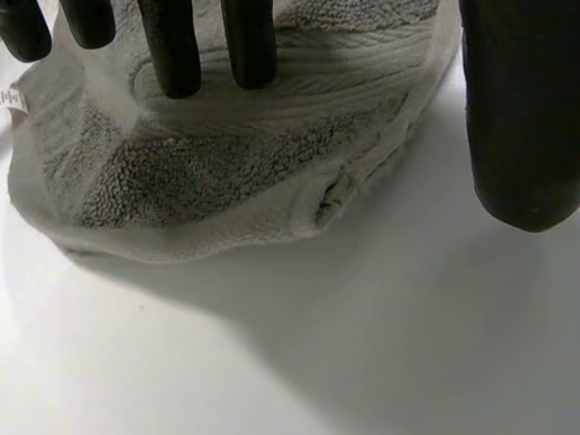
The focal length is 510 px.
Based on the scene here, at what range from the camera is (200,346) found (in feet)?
0.510

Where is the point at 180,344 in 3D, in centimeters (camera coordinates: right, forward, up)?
(-3.4, 15.9, -3.9)

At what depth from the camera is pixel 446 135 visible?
15.2cm

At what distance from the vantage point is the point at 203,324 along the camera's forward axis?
15.9 centimetres

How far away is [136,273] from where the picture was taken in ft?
0.608

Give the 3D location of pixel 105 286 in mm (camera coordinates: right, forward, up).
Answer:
(-70, 190, -26)

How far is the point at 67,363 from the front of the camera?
18.0 centimetres

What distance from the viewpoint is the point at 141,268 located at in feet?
0.611

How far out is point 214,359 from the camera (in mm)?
151

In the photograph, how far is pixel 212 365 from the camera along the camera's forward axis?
0.493ft

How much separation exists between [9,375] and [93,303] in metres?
0.047

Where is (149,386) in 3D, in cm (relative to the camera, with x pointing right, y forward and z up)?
(-4.3, 15.7, -5.2)

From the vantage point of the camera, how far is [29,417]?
6.92 inches
